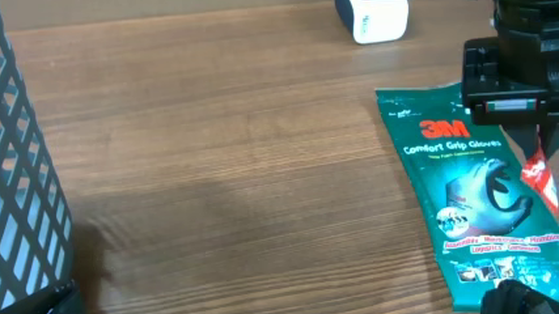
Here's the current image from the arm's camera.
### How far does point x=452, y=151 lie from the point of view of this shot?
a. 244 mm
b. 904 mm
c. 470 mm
c

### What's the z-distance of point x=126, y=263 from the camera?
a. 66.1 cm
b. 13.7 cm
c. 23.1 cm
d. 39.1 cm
d

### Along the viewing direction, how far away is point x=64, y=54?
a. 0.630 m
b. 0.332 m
a

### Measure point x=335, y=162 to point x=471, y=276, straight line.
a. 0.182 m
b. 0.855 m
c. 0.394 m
a

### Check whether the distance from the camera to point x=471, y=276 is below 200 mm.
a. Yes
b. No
b

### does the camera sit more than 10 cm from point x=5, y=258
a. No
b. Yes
b

